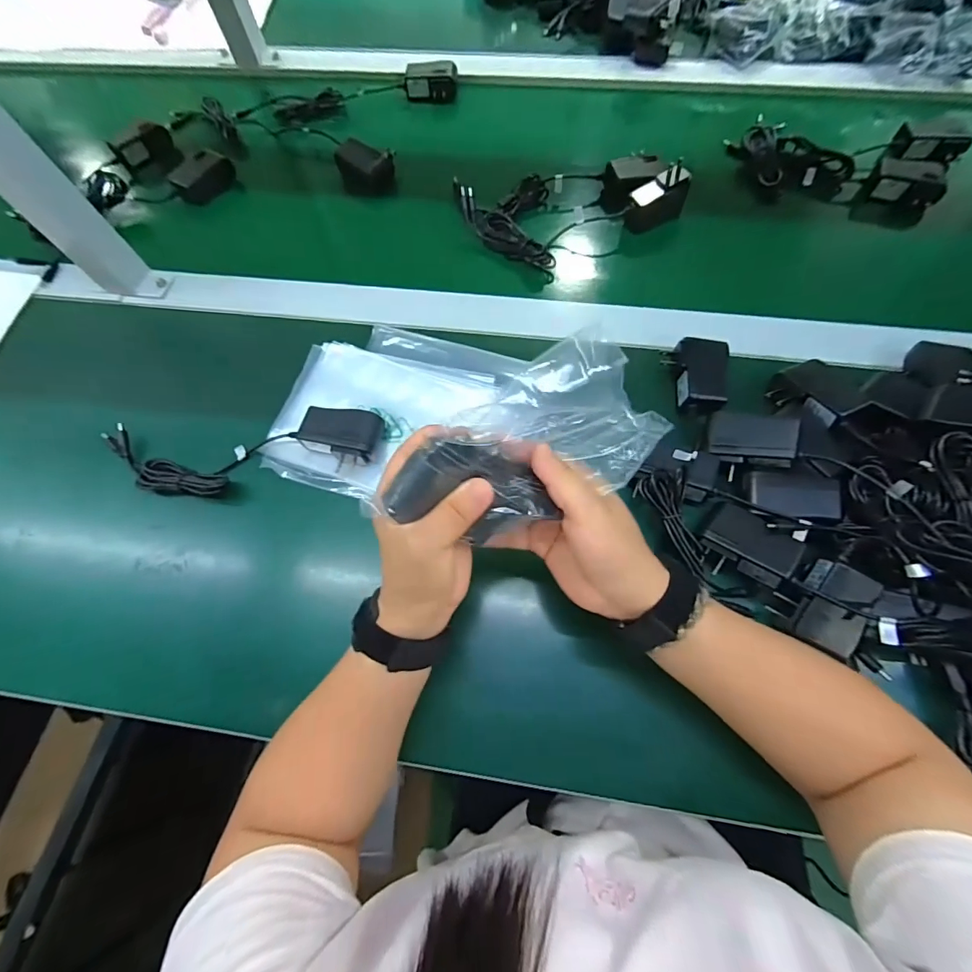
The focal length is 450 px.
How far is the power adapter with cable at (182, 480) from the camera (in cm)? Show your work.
Edge pixels: (114, 453), (385, 431)
True size ≈ 25.3 cm
Apparent size = √((385 - 114)² + (453 - 431)²) = 272 px
Distance from the camera = focal length × true size / apparent size = 450 × 25.3 / 272 = 41.9 cm
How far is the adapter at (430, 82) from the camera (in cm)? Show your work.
Edge pixels: (403, 82), (457, 82)
True size ≈ 7.7 cm
Apparent size = 457 - 403 = 54 px
Distance from the camera = focal length × true size / apparent size = 450 × 7.7 / 54 = 64.2 cm
